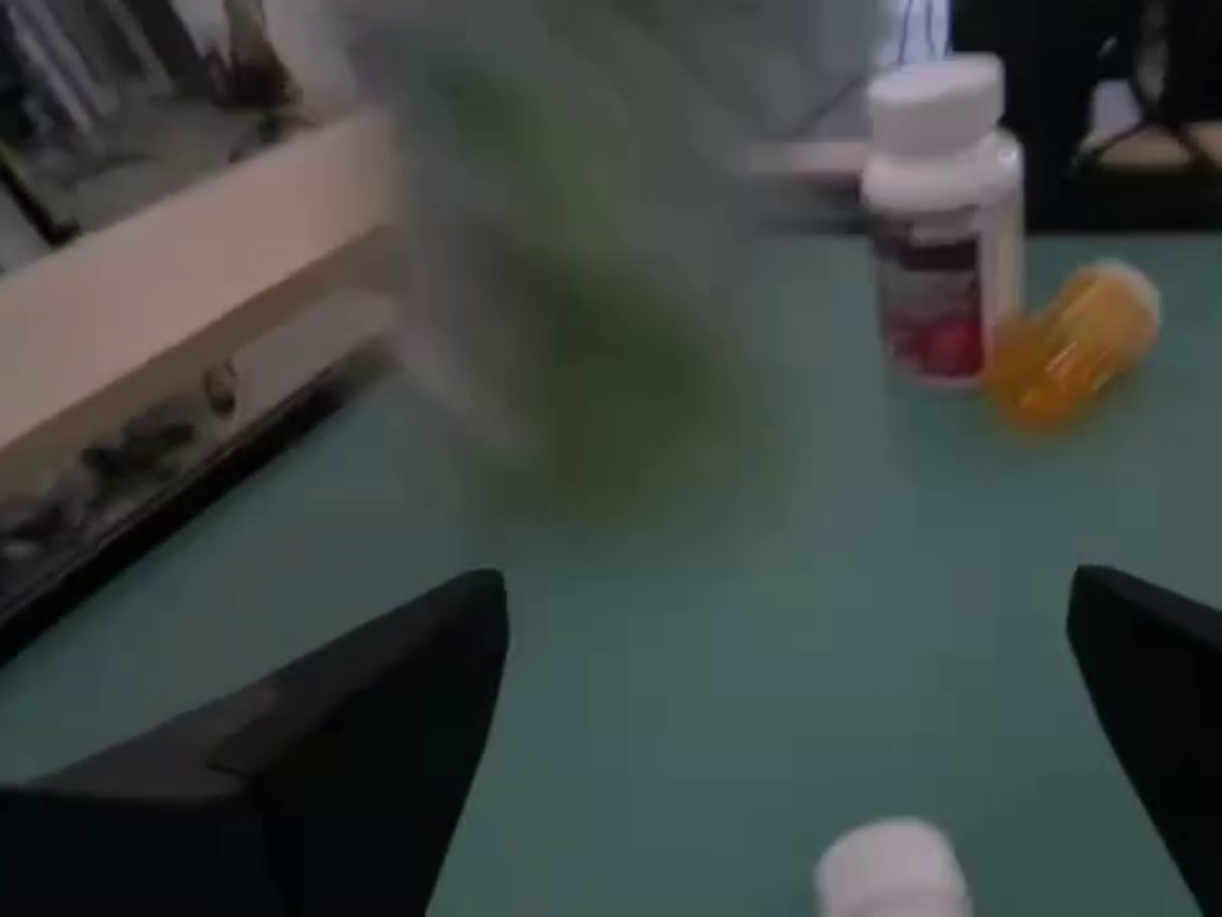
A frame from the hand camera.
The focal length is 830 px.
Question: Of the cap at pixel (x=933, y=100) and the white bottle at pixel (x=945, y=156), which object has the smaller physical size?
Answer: the cap

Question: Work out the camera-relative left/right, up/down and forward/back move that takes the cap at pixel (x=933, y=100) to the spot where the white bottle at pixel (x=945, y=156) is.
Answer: right: 0.008 meters, down: 0.016 meters and forward: 0.013 meters

